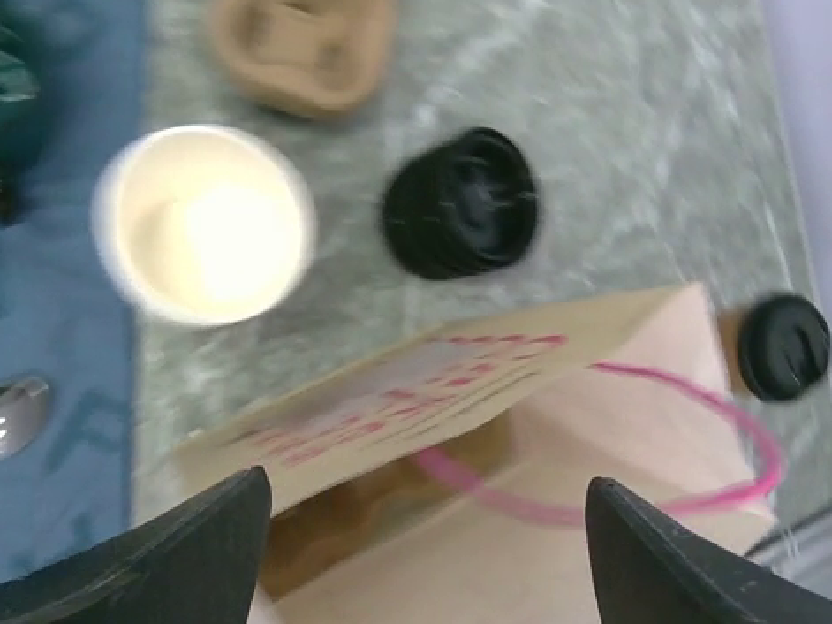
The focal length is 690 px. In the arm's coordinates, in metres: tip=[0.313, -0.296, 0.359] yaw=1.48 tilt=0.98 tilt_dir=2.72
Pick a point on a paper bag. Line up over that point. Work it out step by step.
Paper bag: at (453, 600)
Where the gripper would land: (224, 442)
Gap right in the image ≈ 0.095 m
Gap up in the image ≈ -0.077 m
Image right, in the arm's axes = (cos(yaw), sin(yaw)) = (cos(1.48), sin(1.48)) = (0.091, 0.996)
Image up, in the arm's axes = (-sin(yaw), cos(yaw)) = (-0.996, 0.091)
Move = gap right · image right + gap up · image up = 0.095 · (0.091, 0.996) + (-0.077) · (-0.996, 0.091) = (0.085, 0.088) m
Target = tip + move = (0.313, -0.296) + (0.085, 0.088) = (0.398, -0.208) m
Length of the move = √(0.085² + 0.088²) = 0.122 m
Lined up before moving (within 0.02 m)? 0.122 ≥ 0.02, so no
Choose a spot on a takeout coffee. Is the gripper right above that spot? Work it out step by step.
Takeout coffee: at (202, 216)
Where the gripper would land: (224, 442)
Gap right in the image ≈ -0.030 m
Gap up in the image ≈ 0.105 m
Image right, in the arm's axes = (cos(yaw), sin(yaw)) = (cos(1.48), sin(1.48)) = (0.091, 0.996)
Image up, in the arm's axes = (-sin(yaw), cos(yaw)) = (-0.996, 0.091)
Move = gap right · image right + gap up · image up = -0.030 · (0.091, 0.996) + 0.105 · (-0.996, 0.091) = (-0.107, -0.020) m
Target = tip + move = (0.313, -0.296) + (-0.107, -0.020) = (0.206, -0.316) m
Length of the move = √((-0.107)² + (-0.020)²) = 0.109 m
Lined up (within 0.02 m)? 0.109 ≥ 0.02, so no
